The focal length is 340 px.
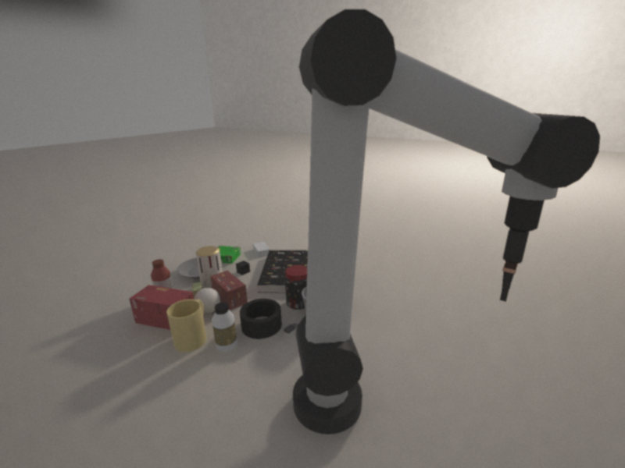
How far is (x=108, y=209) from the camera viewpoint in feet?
5.850

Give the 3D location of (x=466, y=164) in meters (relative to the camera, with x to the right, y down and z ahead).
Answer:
(1.186, -0.532, 2.647)

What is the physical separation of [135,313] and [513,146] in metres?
0.887

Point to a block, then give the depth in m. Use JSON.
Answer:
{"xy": [243, 267], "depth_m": 1.103}

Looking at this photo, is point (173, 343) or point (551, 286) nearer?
point (173, 343)

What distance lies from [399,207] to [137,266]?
46.75 inches

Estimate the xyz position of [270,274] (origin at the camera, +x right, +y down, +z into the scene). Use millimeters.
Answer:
(-129, 124, 1060)

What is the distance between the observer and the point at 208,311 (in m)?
0.898

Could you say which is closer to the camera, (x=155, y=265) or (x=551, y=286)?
(x=155, y=265)

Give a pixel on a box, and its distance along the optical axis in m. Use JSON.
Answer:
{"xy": [261, 249], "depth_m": 1.238}

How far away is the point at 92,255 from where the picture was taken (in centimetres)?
127.1

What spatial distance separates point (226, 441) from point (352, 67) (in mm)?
602

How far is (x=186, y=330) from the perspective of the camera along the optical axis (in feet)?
2.502

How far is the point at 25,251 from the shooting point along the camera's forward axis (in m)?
1.315

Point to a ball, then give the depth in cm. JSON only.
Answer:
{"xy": [208, 299], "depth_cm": 88.8}

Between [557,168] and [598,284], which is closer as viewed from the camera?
[557,168]

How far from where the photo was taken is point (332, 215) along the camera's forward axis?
0.465 m

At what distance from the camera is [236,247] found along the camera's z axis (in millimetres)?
1238

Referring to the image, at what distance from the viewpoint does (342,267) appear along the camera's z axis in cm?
49.7

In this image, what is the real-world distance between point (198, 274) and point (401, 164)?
2.028m
